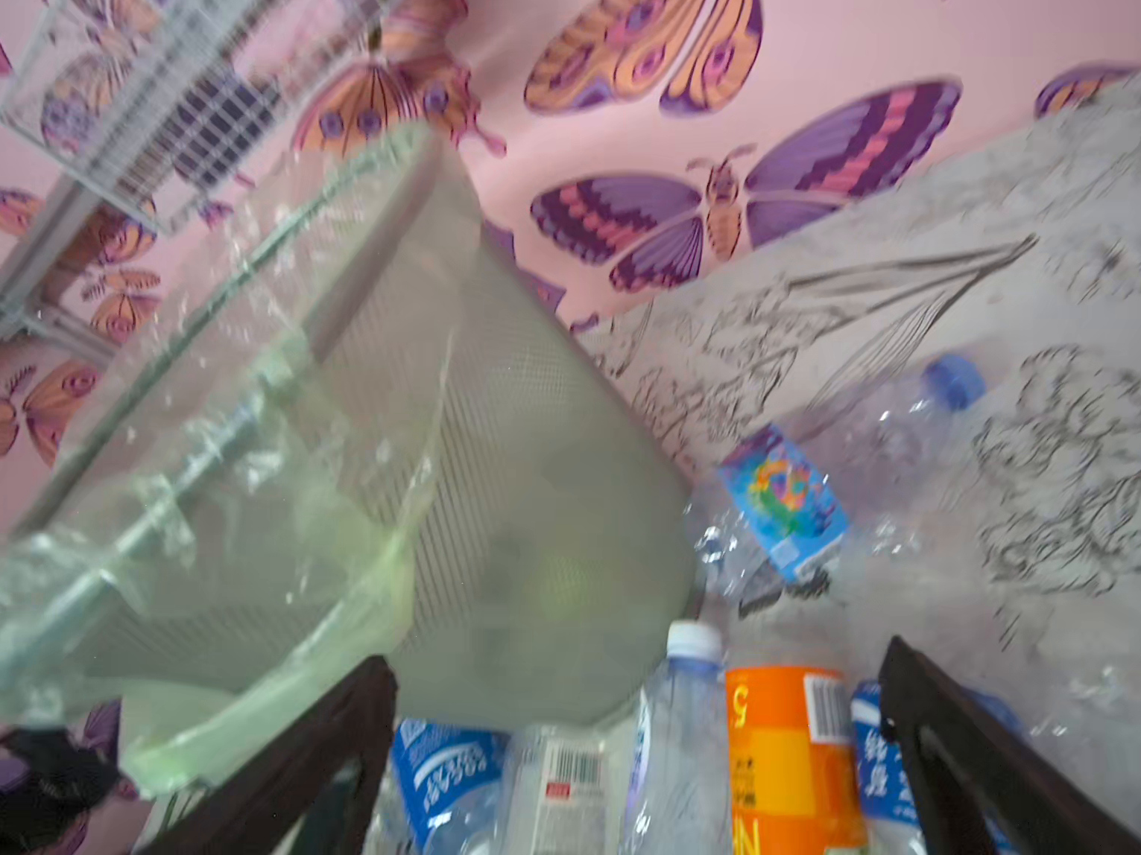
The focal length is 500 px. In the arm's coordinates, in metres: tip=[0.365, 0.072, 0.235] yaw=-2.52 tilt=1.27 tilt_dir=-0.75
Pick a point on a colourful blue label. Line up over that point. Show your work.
Colourful blue label: at (778, 487)
Where the gripper would land: (875, 801)
Error right in the picture ≈ -0.009 m
Error up in the picture ≈ 0.133 m
Picture right, in the arm's axes = (cos(yaw), sin(yaw)) = (cos(-2.52), sin(-2.52)) = (-0.813, -0.582)
Picture up, in the arm's axes = (-sin(yaw), cos(yaw)) = (0.582, -0.813)
Move = error right * picture right + error up * picture up = -0.009 * (-0.813, -0.582) + 0.133 * (0.582, -0.813) = (0.085, -0.103) m
Target = tip + move = (0.365, 0.072) + (0.085, -0.103) = (0.450, -0.031) m
Distance to move = sqrt(0.085^2 + (-0.103)^2) = 0.134 m
Lined up before the move (within 0.02 m)? 0.134 >= 0.02, so no
